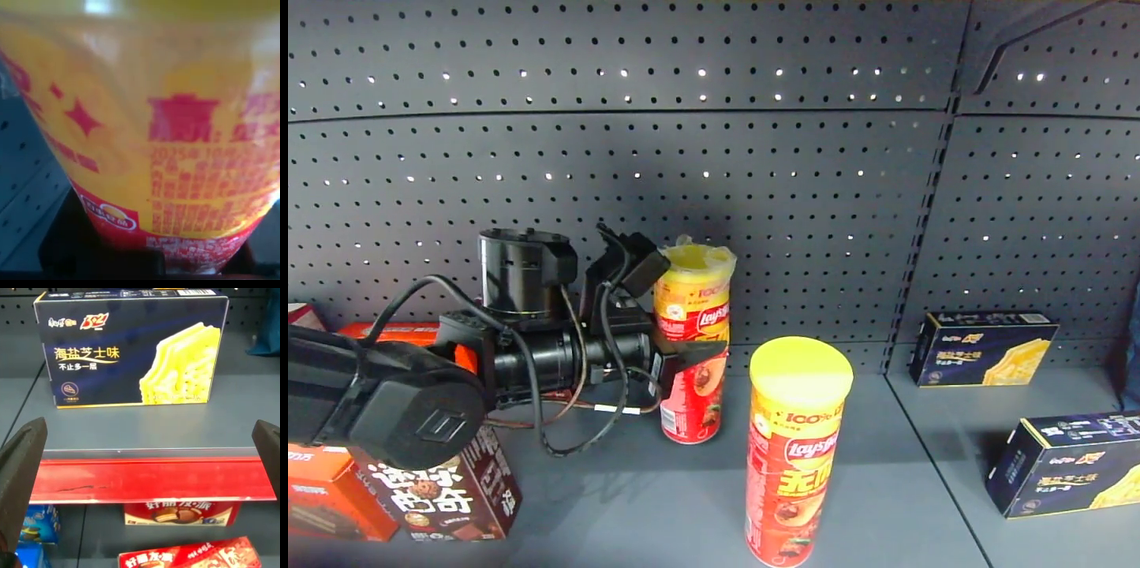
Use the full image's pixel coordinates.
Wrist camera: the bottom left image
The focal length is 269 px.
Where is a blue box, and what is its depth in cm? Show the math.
Location: (130, 350)
Endpoints: (43, 350), (219, 344)
Apparent size = sqrt((219 - 43)^2 + (350 - 344)^2) = 176 px
True size: about 15.7 cm
Distance = focal length * true size / apparent size = 269 * 15.7 / 176 = 24.0 cm
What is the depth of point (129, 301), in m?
0.21
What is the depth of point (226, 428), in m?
0.25
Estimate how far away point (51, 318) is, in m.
0.22
